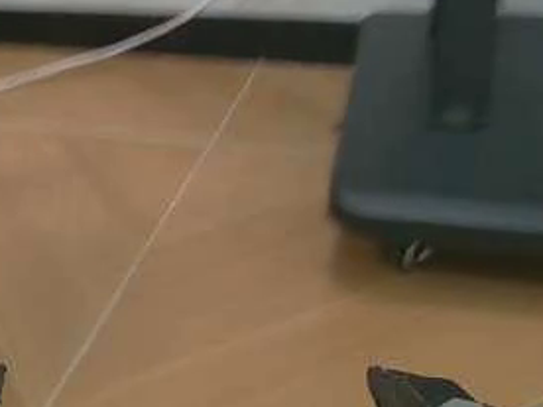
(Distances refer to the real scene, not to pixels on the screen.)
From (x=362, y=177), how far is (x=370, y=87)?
0.160 metres

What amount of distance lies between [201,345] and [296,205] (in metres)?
0.201

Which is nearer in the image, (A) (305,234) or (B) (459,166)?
(B) (459,166)

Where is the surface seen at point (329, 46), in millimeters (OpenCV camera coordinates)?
(68, -193, 966)

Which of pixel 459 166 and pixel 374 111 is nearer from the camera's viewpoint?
pixel 459 166

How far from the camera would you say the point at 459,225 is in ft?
1.708

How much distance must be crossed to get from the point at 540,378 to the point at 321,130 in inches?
14.99

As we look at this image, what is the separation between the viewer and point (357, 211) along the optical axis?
53.3 cm

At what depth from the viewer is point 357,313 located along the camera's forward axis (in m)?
0.562

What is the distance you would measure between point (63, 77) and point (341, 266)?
1.680 feet

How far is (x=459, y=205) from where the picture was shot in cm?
52.8

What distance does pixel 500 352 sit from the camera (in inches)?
20.96

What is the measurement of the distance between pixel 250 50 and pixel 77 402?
2.000 ft

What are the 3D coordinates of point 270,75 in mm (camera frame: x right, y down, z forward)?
(-3, -157, 958)

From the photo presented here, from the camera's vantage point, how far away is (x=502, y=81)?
70.3cm

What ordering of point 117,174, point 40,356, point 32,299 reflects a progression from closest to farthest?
point 40,356
point 32,299
point 117,174

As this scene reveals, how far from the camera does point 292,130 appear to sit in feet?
2.703

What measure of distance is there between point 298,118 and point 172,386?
0.423 metres

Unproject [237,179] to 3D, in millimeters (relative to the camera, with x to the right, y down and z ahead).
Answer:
(-34, -22, 728)

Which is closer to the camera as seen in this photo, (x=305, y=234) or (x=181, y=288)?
(x=181, y=288)

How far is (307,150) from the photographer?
78.2 cm

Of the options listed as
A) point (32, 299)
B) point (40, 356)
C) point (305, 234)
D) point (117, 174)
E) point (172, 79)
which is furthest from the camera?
point (172, 79)

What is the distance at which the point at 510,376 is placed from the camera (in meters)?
0.512
